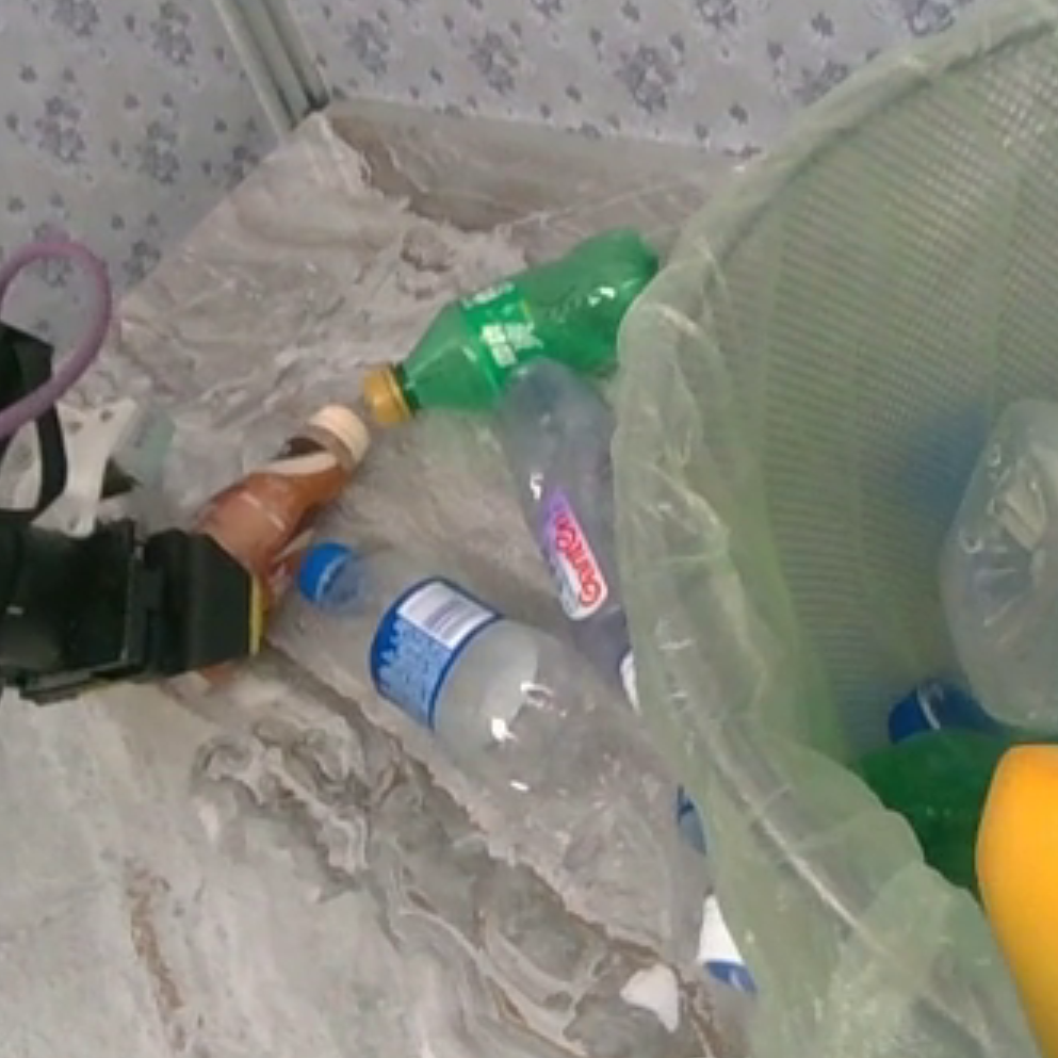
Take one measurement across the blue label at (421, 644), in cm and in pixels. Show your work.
Physical size ≈ 5.2 cm
Opposite edges: (390, 701), (455, 587)
Size in pixels = √((455 − 390)² + (701 − 587)²) = 131 px
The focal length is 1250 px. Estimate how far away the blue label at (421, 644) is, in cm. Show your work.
Depth = focal length × physical size / size in pixels = 1250 × 5.2 / 131 = 49.6 cm
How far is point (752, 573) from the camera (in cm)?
22.0
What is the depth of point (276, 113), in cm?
98.9
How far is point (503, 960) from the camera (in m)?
0.455
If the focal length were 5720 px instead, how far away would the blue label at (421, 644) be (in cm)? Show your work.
Depth = focal length × physical size / size in pixels = 5720 × 5.2 / 131 = 227.1 cm
